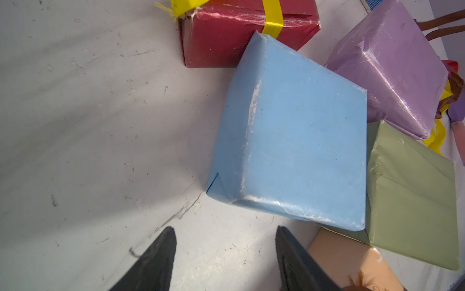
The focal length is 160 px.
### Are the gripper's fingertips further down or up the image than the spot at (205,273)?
Up

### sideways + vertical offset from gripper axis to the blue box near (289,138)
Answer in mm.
Right by 48 mm, up by 33 mm

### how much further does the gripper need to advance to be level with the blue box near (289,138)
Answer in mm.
About 54 mm

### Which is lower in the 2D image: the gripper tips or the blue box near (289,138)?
The gripper tips

